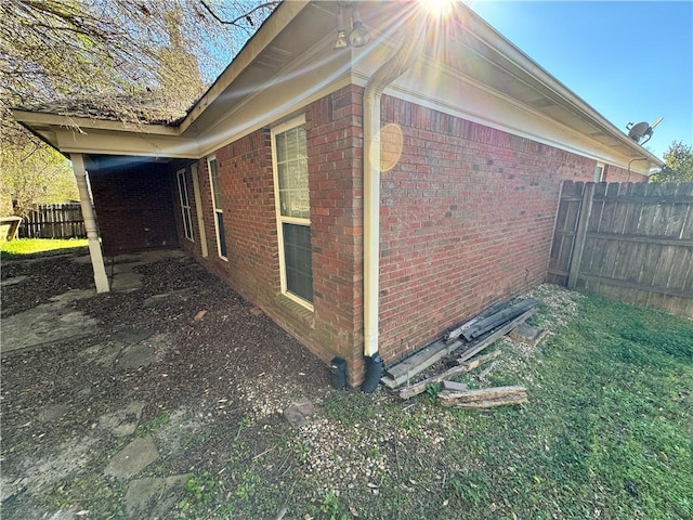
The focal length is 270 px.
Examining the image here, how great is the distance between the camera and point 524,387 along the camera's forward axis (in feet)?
8.44

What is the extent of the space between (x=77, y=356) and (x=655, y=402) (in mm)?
5942

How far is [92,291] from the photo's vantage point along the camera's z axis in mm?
5152

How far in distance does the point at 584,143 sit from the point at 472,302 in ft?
15.0

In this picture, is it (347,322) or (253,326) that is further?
(253,326)

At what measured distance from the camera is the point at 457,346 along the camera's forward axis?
10.2ft

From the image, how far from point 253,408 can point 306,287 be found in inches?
52.5

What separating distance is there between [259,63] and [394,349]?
2.99 m

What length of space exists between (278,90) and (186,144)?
3.72 m

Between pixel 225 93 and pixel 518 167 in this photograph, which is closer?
pixel 225 93

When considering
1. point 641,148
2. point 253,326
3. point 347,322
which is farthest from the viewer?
point 641,148

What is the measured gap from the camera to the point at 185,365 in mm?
2947

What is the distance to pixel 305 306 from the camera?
10.5 feet

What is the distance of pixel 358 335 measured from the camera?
7.95 ft

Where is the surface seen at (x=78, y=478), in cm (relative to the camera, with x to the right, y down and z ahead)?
(-177, 144, 178)

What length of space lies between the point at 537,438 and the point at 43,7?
6.14m

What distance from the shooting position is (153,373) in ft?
9.30

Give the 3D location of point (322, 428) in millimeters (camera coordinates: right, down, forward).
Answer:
(-193, 1331, 2139)

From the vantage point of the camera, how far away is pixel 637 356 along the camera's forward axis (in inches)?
121

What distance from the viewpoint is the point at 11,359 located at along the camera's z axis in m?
3.06

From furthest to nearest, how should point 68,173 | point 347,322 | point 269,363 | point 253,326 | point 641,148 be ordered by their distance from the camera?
point 68,173 → point 641,148 → point 253,326 → point 269,363 → point 347,322

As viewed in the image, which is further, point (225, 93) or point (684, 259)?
point (684, 259)

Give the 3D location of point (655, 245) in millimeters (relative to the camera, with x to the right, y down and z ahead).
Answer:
(5014, -237, 4387)
